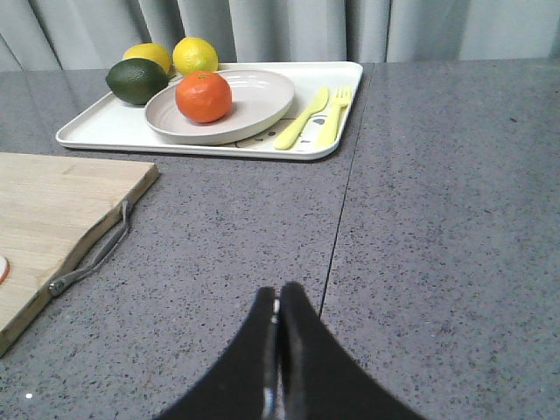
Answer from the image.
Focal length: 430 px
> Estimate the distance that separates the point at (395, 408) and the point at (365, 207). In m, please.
0.346 m
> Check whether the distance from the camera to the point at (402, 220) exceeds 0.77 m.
no
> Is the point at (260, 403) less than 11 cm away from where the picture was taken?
yes
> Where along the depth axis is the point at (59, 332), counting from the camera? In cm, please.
32.6 cm
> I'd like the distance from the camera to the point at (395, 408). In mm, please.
62 mm
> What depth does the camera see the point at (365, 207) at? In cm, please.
40.1 cm
